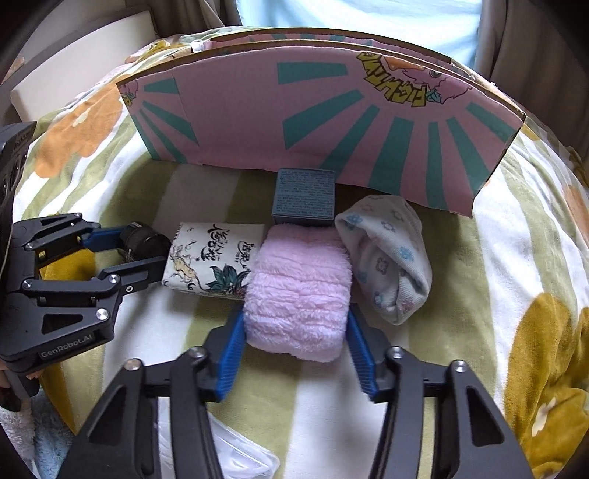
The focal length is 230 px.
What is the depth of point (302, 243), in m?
0.12
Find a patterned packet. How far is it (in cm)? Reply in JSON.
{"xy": [211, 257], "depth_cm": 12.8}
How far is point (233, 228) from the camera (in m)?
0.14
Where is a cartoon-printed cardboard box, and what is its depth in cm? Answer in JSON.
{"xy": [404, 125], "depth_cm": 10.5}
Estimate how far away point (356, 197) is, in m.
0.16
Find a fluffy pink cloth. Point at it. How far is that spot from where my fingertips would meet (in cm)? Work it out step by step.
Where the fingertips would meet: at (296, 314), depth: about 12.9 cm
Fluffy pink cloth: at (297, 296), depth: about 10.5 cm
Forward = object depth - fingertip depth = 10.5 - 12.9 = -2.4 cm
Right of the fingertips: about 0.0 cm
Down from the fingertips: about -1.5 cm
Distance = sqrt(forward^2 + right^2 + down^2) = sqrt((-2.4)^2 + 0.0^2 + (-1.5)^2) = 2.8 cm
